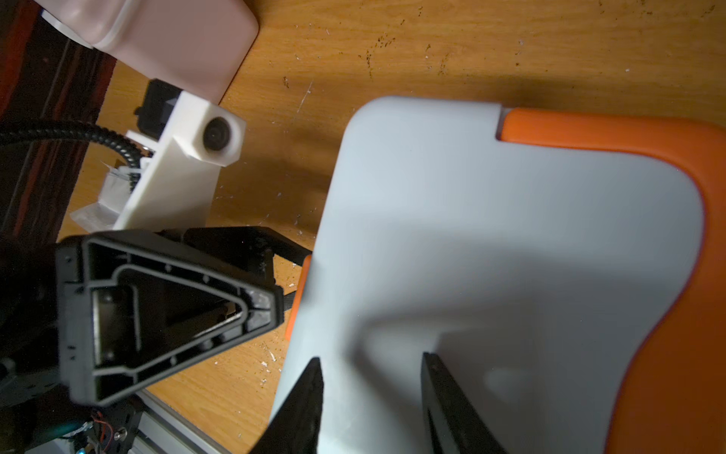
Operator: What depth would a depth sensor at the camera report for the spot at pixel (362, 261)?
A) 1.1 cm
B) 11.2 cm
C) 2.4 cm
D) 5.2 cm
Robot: B) 11.2 cm
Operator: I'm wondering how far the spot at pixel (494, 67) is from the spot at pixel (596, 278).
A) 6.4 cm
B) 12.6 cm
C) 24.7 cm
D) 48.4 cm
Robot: C) 24.7 cm
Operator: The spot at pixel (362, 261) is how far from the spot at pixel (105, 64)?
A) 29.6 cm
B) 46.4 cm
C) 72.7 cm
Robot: C) 72.7 cm
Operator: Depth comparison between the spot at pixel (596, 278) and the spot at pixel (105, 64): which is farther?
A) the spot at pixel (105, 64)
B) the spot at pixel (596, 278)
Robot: A) the spot at pixel (105, 64)
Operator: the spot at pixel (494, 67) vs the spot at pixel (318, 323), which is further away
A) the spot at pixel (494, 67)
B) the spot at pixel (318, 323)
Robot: A) the spot at pixel (494, 67)
